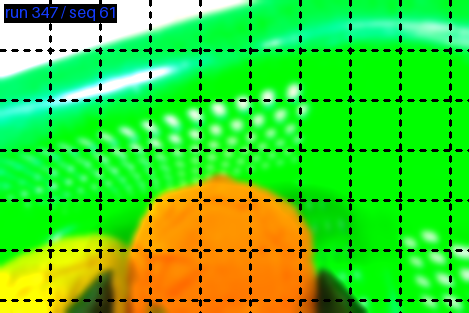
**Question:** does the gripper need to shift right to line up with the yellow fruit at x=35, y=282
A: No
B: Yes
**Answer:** A: No

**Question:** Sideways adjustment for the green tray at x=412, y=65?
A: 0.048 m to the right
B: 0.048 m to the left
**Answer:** A: 0.048 m to the right

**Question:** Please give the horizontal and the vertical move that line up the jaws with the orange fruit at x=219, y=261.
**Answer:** 0.002 m to the right; 0.019 m up.

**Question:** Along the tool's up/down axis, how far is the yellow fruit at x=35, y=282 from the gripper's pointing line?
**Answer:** 0.002 m up.

